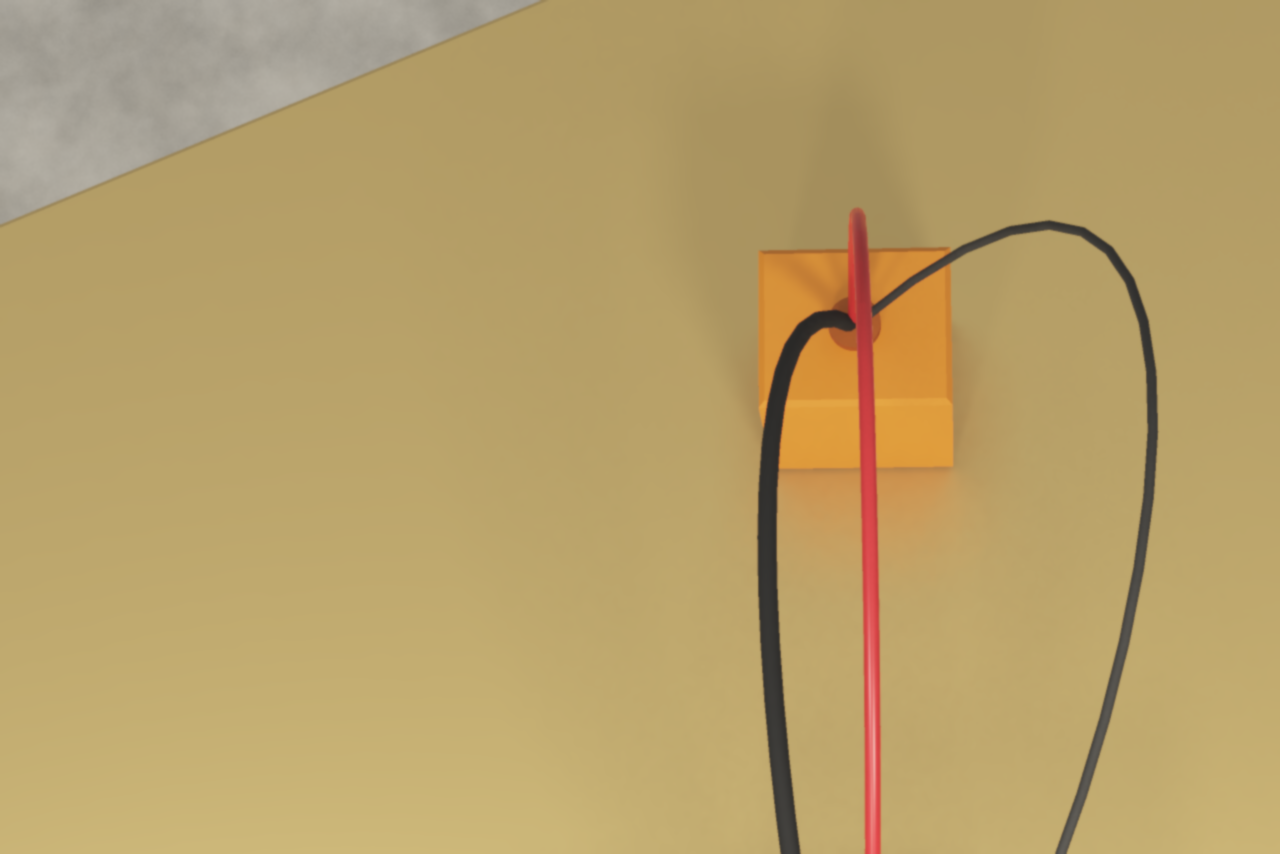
Q: What distance separates pixel x=711, y=202 from the camera? Use feet. Digits only.
A: 4.4
Q: What distance separates pixel x=784, y=755 from the camera? Use feet. Digits only.
A: 3.5
Q: What distance separates pixel x=1087, y=596 from the camera? Use feet. Digits only.
A: 4.2
Q: What distance separates pixel x=777, y=454 from the camera? Use feet. Digits only.
A: 3.7
Q: What distance separates pixel x=392, y=489 from the camera? Use feet. Digits only.
A: 4.3
Q: What distance separates pixel x=783, y=292 from the camera? Use feet. Digits only.
A: 4.0
Q: How far does the camera sit from pixel x=848, y=297? Use feet. Digits only.
A: 3.9
